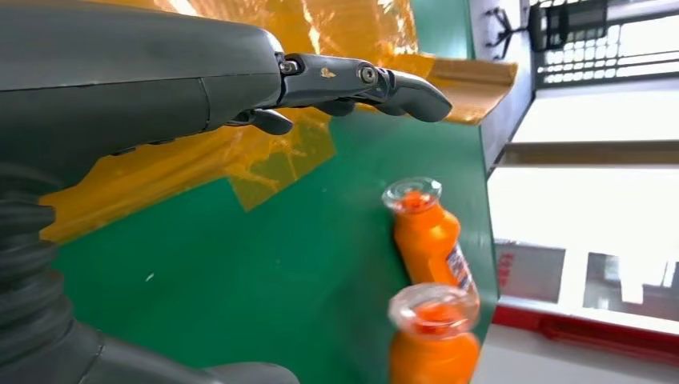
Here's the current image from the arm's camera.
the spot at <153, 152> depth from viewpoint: 17.5 cm
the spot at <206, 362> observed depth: 20.1 cm
